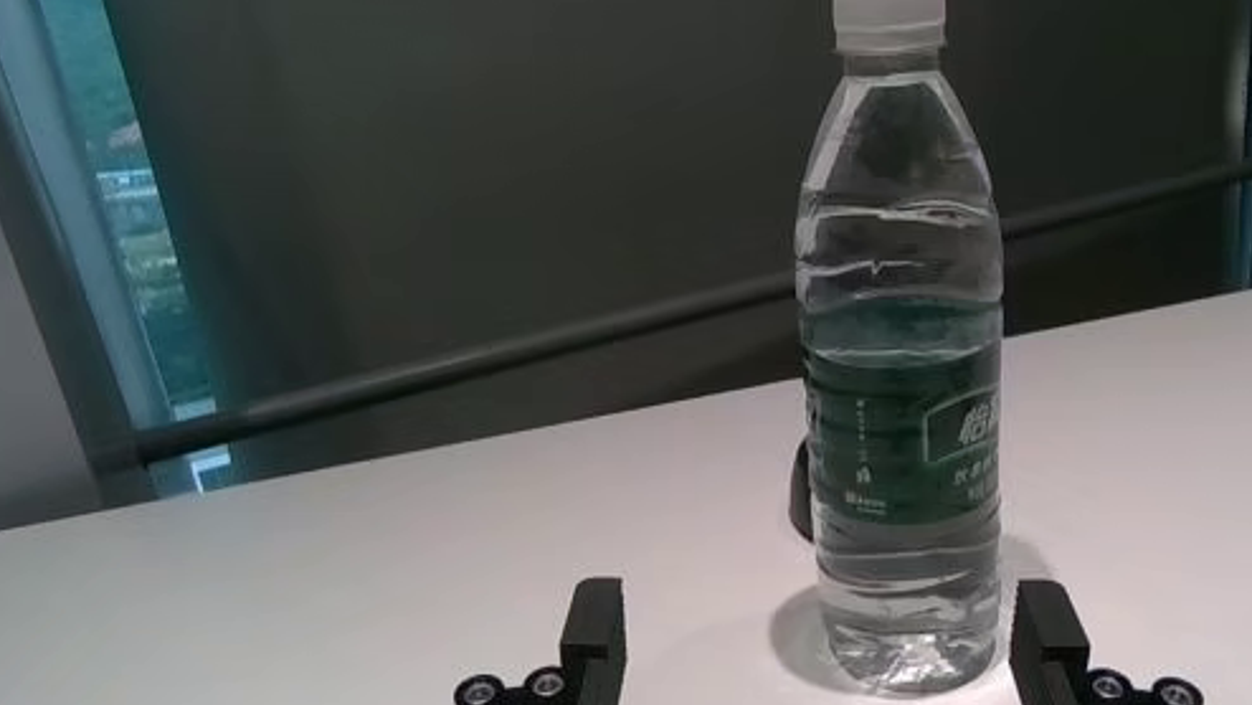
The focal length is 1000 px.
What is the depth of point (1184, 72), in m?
1.10
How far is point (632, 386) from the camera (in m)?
0.92
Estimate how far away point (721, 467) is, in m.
0.48
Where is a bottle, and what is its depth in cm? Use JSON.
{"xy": [903, 341], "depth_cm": 28.5}
